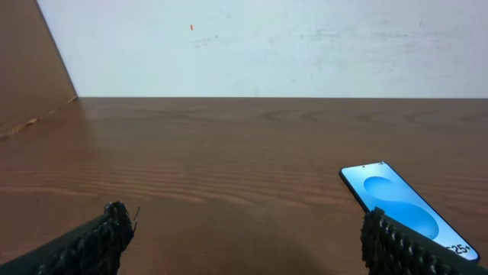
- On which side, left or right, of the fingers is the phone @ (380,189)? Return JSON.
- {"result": "right"}
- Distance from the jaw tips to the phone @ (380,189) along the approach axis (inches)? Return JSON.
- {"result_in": 7.2}
